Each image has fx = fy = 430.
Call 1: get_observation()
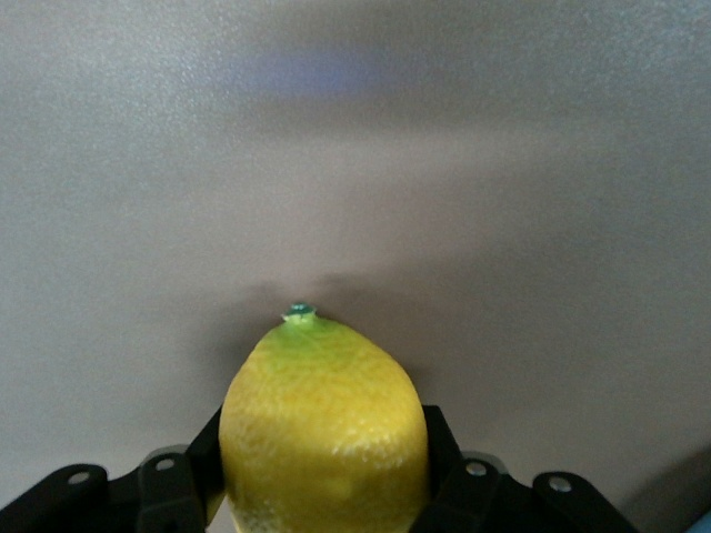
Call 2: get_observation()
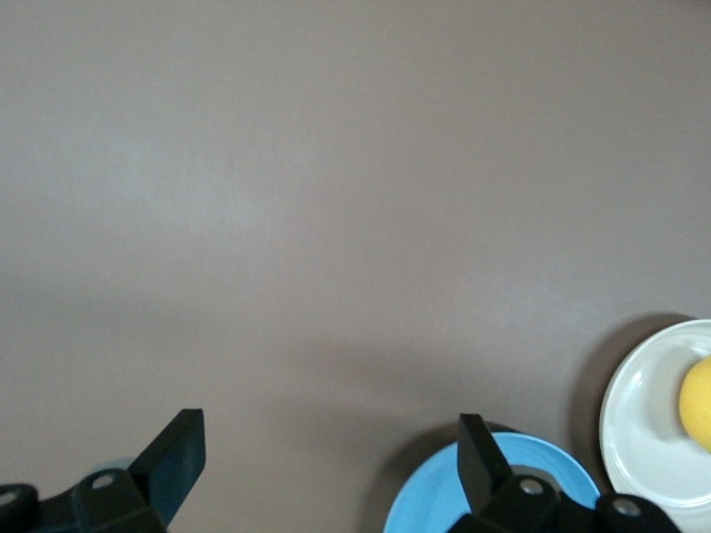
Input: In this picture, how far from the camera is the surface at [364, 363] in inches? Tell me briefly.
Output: The depth at the surface at [364, 363] is 14.6 in.
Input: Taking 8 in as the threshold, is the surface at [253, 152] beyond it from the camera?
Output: Yes.
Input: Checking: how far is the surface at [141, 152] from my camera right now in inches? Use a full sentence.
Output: The camera is separated from the surface at [141, 152] by 13.9 in.
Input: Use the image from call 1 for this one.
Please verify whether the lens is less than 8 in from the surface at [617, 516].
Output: Yes.
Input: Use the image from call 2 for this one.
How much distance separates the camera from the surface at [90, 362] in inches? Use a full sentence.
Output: The surface at [90, 362] has a depth from the camera of 13.7 in.
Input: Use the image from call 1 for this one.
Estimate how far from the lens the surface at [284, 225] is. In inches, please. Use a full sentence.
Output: The surface at [284, 225] has a depth from the camera of 5.2 in.
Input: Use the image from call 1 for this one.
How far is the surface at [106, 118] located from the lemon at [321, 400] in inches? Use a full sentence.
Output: Measured point to point, the surface at [106, 118] and the lemon at [321, 400] are 3.9 in apart.
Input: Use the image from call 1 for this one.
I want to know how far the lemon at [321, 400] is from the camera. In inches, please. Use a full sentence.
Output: The image puts the lemon at [321, 400] at a depth of 4.3 in.
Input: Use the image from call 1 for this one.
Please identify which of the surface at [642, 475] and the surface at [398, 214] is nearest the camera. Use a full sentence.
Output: Between the surface at [642, 475] and the surface at [398, 214], the lens is nearest to the surface at [398, 214].
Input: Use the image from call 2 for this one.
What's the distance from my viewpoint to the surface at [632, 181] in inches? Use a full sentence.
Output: The distance from the camera to the surface at [632, 181] is 15.7 in.
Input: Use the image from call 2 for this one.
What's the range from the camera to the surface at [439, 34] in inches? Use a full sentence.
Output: The range from the camera to the surface at [439, 34] is 15.0 in.
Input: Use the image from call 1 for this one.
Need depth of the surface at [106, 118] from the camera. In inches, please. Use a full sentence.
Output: Relative to the camera, the surface at [106, 118] sits at a depth of 4.7 in.
